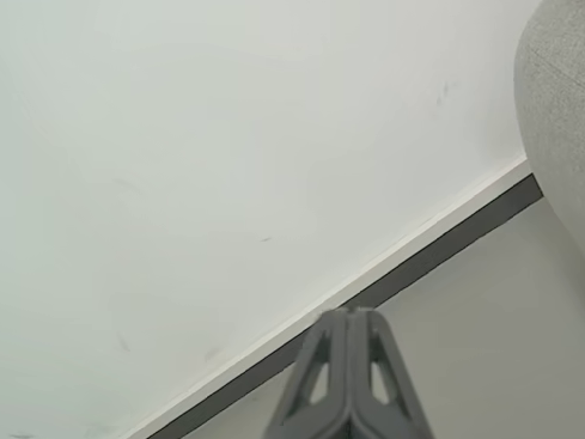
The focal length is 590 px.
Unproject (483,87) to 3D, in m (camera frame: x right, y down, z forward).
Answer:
(0.231, -0.160, 0.707)

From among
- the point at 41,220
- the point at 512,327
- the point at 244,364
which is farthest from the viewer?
the point at 244,364

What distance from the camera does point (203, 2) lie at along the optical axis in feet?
2.156

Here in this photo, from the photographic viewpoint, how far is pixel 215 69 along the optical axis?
0.691 metres

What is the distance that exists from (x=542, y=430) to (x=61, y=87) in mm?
637

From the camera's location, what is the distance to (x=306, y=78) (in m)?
0.699

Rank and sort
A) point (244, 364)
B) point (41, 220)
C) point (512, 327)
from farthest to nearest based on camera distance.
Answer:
point (244, 364) > point (41, 220) > point (512, 327)

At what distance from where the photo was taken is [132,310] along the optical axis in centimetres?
85.4

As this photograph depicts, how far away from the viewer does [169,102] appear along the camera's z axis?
70.8 cm

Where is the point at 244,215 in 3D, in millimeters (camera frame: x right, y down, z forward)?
(-62, -4, 785)

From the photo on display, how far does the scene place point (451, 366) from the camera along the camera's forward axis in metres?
0.689

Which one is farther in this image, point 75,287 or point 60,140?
point 75,287

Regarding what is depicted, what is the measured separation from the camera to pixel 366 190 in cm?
77.2

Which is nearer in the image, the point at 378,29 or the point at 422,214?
the point at 378,29

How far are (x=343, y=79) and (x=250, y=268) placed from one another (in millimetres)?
288

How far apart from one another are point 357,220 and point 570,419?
1.228 feet

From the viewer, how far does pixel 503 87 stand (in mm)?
708

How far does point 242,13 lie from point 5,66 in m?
0.262

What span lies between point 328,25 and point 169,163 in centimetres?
25.0

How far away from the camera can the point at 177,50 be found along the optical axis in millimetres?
680

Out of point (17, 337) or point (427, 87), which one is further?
point (17, 337)

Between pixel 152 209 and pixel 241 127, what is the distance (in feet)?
0.530

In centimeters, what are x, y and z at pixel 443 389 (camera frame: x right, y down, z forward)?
(18.1, 20.4, 67.5)
